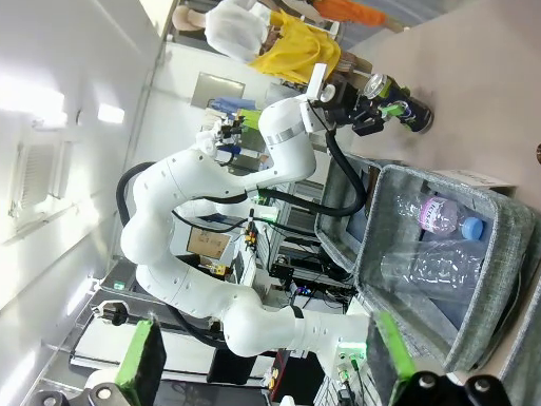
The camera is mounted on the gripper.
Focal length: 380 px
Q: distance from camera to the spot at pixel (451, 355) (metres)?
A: 0.37 metres.
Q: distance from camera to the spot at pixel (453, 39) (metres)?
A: 0.64 metres.
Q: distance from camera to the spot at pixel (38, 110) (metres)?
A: 2.51 metres.
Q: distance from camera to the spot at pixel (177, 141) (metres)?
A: 5.45 metres.
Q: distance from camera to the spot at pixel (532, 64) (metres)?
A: 0.43 metres.
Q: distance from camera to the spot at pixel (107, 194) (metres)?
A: 4.73 metres.
